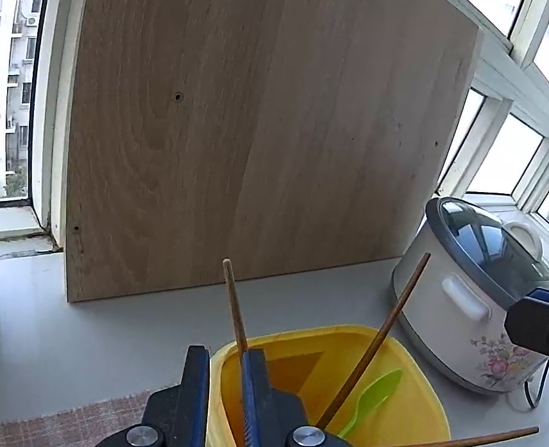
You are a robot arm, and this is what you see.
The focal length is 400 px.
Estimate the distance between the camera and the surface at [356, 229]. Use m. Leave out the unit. 0.546
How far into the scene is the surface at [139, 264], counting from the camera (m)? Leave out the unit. 0.372
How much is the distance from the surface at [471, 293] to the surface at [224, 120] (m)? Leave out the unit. 0.304
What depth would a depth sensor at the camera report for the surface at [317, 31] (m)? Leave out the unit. 0.356
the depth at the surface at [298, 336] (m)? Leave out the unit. 0.229
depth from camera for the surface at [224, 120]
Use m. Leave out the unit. 0.350
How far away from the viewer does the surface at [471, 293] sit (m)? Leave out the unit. 0.380
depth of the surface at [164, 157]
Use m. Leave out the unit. 0.333
